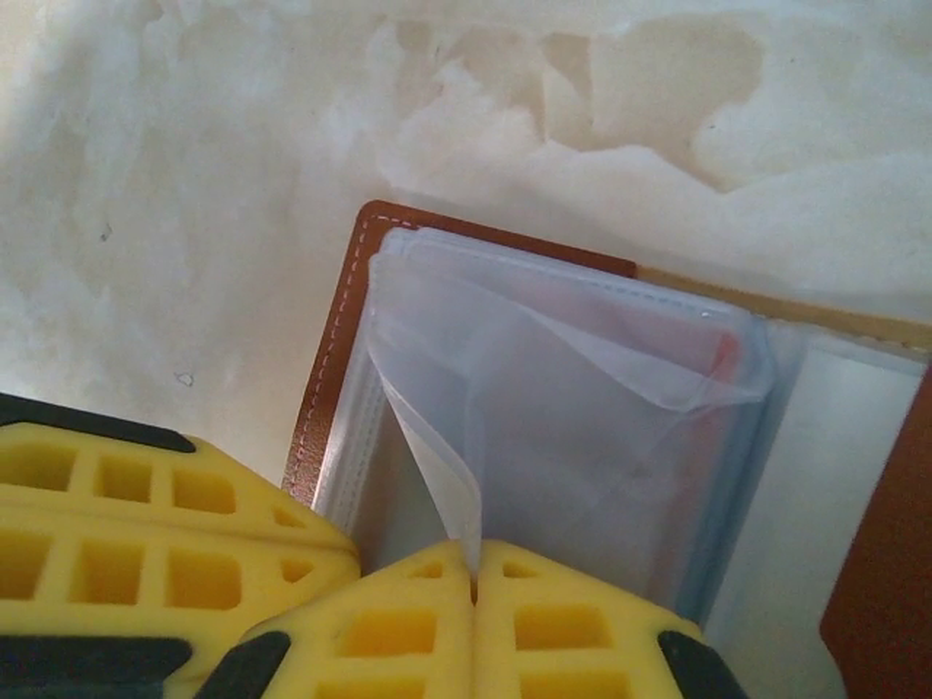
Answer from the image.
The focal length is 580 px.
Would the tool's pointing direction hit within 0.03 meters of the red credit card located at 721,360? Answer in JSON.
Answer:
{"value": false}
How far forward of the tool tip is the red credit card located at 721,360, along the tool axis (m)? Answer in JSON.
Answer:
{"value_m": 0.010}
